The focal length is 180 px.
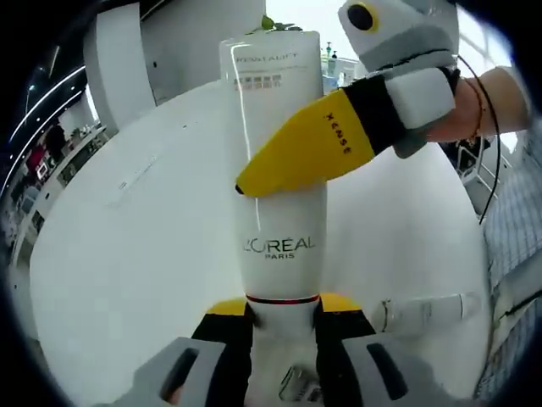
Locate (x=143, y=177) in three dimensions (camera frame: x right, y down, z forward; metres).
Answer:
(-0.223, -0.060, 0.229)

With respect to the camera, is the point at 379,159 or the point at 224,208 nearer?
the point at 224,208

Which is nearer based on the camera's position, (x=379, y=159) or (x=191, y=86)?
(x=379, y=159)

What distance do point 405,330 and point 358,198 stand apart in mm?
143

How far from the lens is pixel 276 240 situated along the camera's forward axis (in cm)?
8.1

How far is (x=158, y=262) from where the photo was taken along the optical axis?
0.460ft

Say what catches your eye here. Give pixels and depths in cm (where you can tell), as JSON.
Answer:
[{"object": "small white bottle", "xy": [423, 309]}, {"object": "white table", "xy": [127, 254], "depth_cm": 14.3}]

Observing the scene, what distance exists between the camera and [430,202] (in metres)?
0.179

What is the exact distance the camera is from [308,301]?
8.8cm

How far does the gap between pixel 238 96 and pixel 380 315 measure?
0.169 metres

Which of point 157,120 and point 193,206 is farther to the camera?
point 157,120

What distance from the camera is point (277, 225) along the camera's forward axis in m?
0.078

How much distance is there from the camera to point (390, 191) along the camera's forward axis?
19.1 cm

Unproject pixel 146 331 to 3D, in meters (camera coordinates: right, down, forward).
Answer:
(-0.114, 0.102, 0.096)

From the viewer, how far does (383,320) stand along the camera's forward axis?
104mm

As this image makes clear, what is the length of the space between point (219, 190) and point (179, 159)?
0.122 metres

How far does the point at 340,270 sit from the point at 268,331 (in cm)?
7.5

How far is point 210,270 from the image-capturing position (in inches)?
5.41
